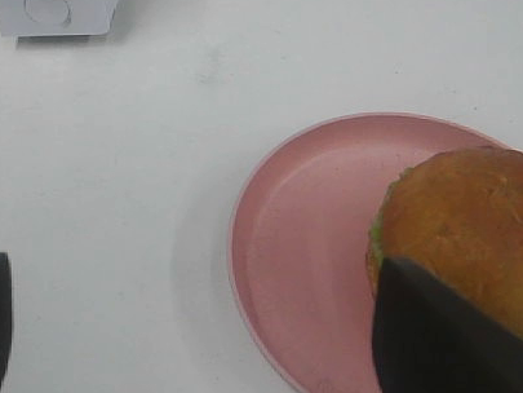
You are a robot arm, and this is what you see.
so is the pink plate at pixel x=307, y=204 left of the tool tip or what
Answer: no
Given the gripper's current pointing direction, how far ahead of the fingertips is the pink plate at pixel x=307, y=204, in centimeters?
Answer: 26.6cm
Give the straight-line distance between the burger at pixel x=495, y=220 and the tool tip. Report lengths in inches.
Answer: 8.1in
